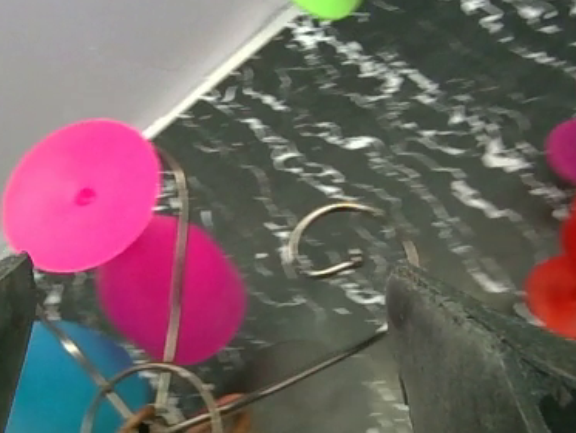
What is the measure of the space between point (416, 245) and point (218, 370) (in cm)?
22.0

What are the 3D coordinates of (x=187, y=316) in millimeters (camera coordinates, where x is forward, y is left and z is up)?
(346, 58, -57)

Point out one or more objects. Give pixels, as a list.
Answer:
- pink glass (149, 269)
- blue glass (48, 395)

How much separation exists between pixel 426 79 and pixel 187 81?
0.267 m

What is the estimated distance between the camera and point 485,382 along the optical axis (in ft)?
0.319

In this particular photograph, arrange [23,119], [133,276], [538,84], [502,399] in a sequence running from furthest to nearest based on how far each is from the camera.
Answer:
[538,84], [23,119], [133,276], [502,399]

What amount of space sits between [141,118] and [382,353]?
0.363m

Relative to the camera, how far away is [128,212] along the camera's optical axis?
254 mm

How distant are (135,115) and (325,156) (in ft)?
0.723

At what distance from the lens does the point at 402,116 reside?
0.653m

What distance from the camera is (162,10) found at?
0.615m

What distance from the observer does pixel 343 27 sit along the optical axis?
2.333 ft

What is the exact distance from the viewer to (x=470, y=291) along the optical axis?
571mm

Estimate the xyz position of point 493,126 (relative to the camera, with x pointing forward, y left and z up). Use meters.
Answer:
(0.638, -0.206, 0.092)

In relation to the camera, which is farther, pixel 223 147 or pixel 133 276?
pixel 223 147

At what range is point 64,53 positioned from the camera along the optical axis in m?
0.559

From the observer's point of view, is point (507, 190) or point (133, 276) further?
point (507, 190)

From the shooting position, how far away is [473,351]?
101 mm
